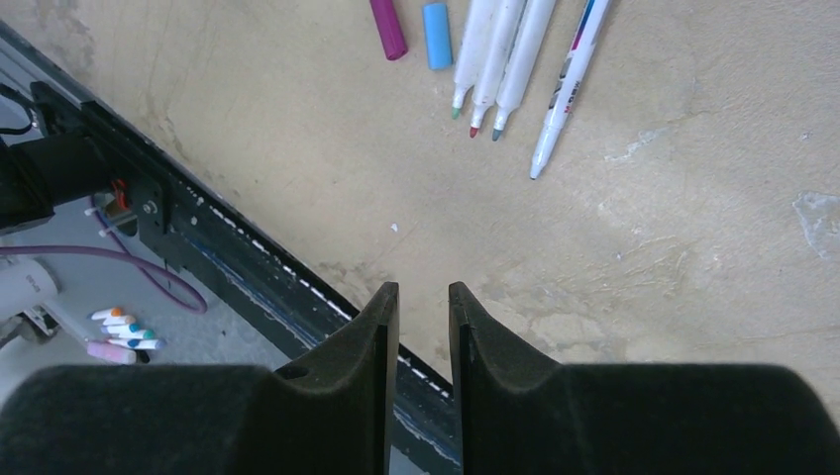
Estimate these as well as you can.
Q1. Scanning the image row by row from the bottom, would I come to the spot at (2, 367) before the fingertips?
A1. Yes.

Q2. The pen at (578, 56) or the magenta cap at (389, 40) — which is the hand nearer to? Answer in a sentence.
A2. Of the two candidates, the pen at (578, 56) and the magenta cap at (389, 40), the one nearest the TCP is the pen.

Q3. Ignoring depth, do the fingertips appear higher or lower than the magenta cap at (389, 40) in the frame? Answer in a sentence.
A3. The fingertips are lower in the frame.

